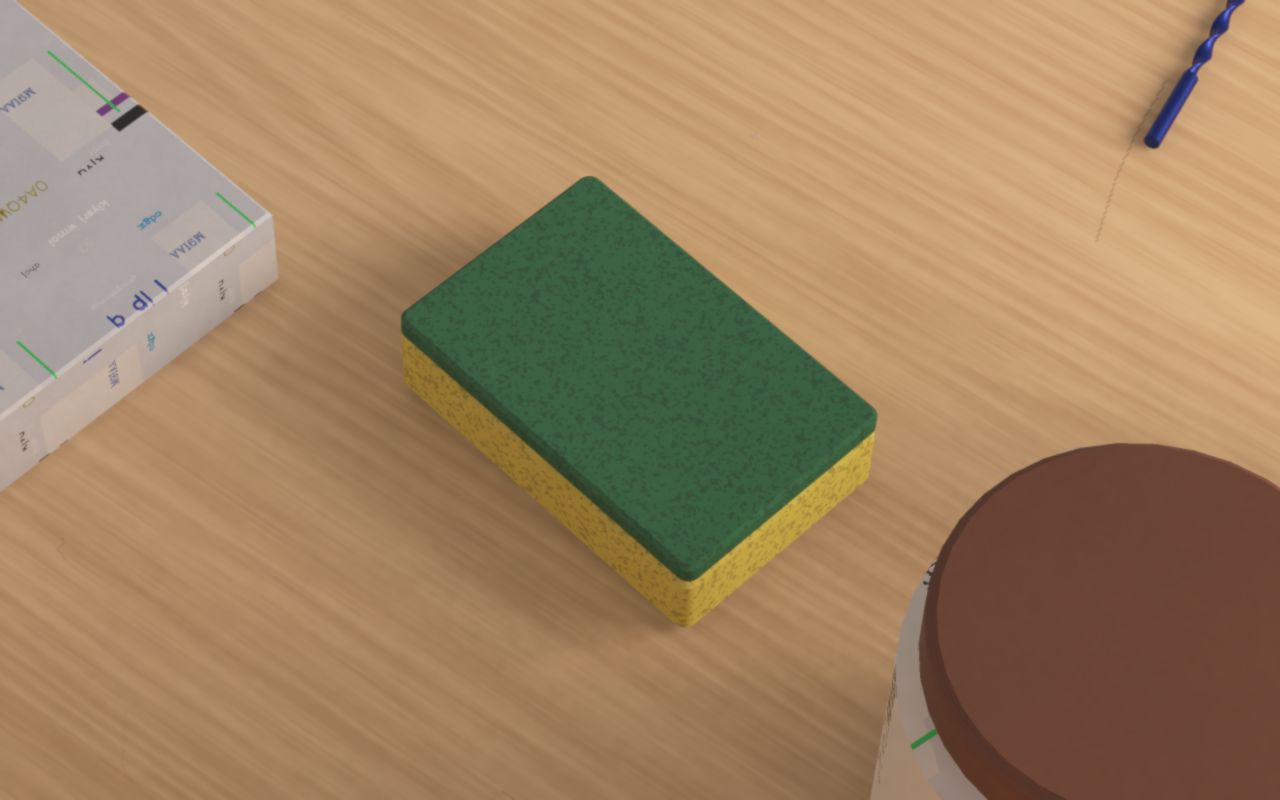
Of the sponge seen at <637, 398> and pixel <1206, 589>, the lower depth value goes to pixel <1206, 589>.
The distance from pixel <1019, 307> to the sponge seen at <637, 398> is 4.0 inches.
The distance between the lens and pixel <1019, 307> is 30.9 inches.
The range from the camera to pixel <535, 271> is 29.8 inches.
Between pixel <1086, 469> and pixel <940, 407>, the one that comes first in depth is pixel <1086, 469>.
